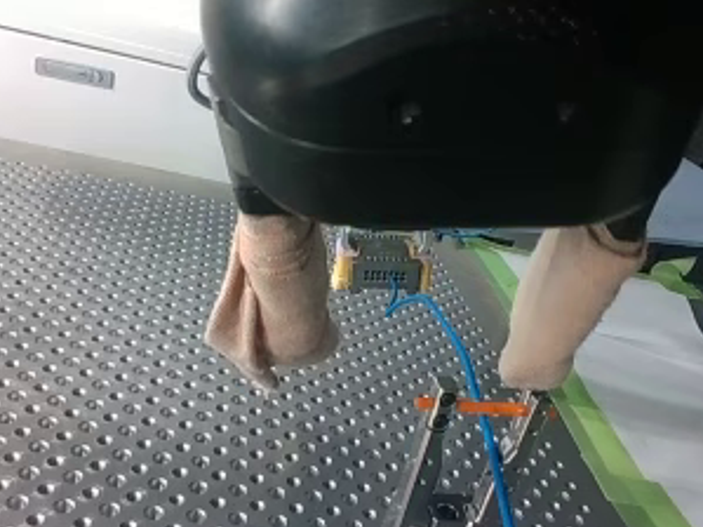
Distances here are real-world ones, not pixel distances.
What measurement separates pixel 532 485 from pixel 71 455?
0.887ft

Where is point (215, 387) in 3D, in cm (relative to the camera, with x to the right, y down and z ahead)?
(-8.8, 8.0, 46.1)

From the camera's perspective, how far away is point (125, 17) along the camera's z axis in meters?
1.127

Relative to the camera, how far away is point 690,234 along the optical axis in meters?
0.944

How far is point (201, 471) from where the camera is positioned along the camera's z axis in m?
0.382

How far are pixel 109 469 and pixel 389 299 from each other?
0.325 m

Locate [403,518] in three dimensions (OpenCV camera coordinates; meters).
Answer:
(0.015, 0.073, 0.201)

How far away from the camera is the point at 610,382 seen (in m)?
0.615

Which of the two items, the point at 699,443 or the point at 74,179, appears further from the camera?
the point at 74,179

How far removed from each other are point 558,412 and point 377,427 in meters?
0.155

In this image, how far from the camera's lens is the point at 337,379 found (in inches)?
19.93

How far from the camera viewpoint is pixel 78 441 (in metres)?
0.384

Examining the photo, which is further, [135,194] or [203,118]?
[203,118]

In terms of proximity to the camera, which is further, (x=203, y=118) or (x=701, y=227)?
(x=203, y=118)

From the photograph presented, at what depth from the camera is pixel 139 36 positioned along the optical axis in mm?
1133

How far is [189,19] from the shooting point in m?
1.142

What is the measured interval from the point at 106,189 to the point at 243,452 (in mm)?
392
